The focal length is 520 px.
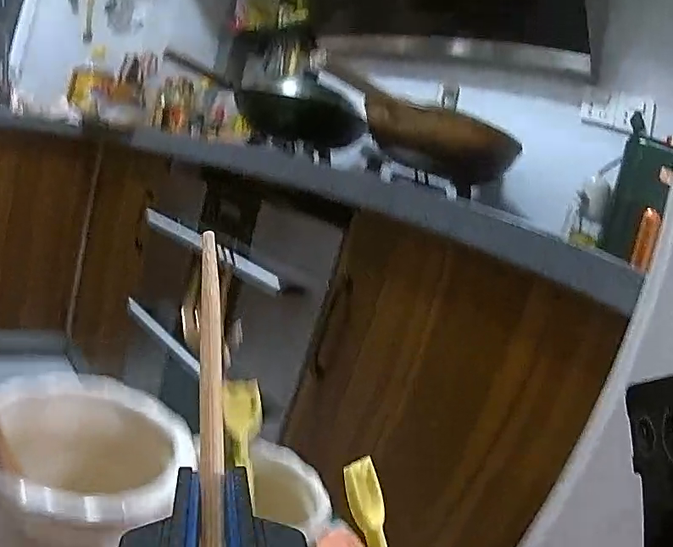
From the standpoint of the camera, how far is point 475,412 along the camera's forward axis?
22.12 inches

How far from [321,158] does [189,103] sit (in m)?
0.760

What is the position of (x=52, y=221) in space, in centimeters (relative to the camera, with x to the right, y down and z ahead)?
(-84.1, -18.2, 141.2)

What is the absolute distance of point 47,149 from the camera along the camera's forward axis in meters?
1.338

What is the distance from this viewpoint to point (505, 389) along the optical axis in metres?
0.541

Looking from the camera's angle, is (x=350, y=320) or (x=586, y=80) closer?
(x=350, y=320)

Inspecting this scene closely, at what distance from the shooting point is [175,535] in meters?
0.084

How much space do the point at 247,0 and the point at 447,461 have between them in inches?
67.20

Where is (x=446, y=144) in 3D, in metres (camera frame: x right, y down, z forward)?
(0.199, -0.227, 0.892)

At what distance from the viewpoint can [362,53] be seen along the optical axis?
1469mm

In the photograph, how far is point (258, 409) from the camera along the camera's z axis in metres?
0.258

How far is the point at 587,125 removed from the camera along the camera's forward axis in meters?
1.031

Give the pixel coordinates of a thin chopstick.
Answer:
(211, 346)

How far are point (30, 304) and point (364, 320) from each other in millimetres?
1233

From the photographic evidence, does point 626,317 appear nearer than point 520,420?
Yes

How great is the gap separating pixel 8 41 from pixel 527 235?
203.7 cm

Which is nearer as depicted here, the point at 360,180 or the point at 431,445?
the point at 431,445

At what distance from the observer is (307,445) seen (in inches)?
29.10
